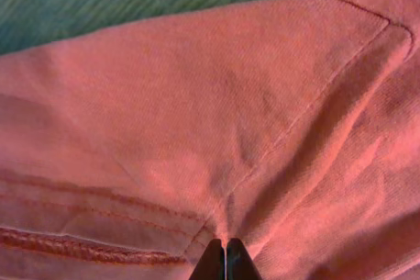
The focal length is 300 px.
measured fingertip distance to the T-shirt near (208, 120): 1.7 inches
